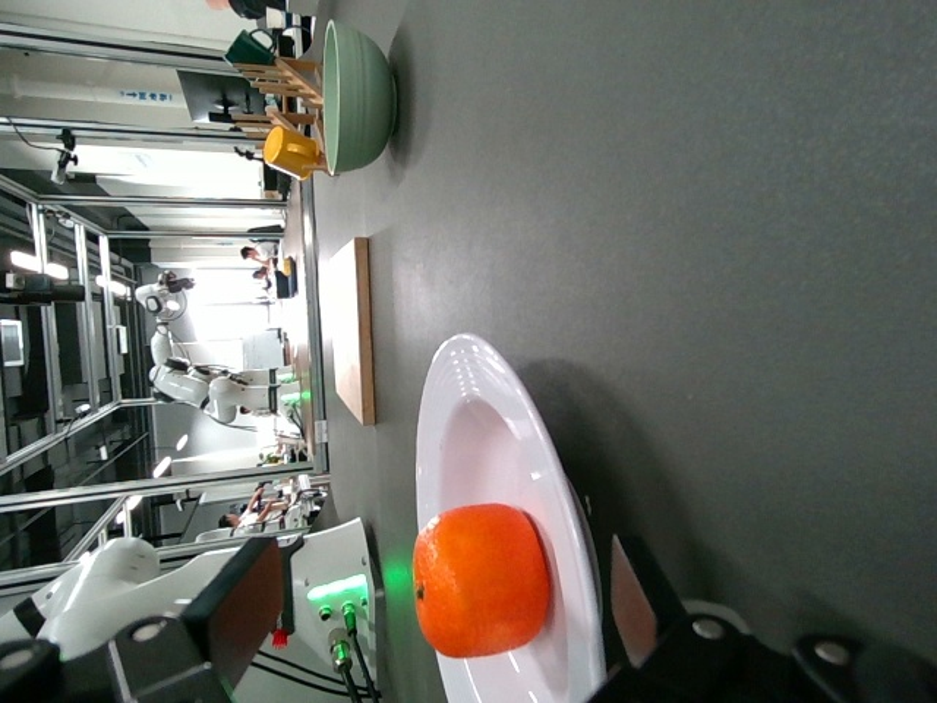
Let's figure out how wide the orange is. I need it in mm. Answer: 58
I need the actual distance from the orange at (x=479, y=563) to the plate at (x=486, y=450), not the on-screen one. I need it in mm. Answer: 77
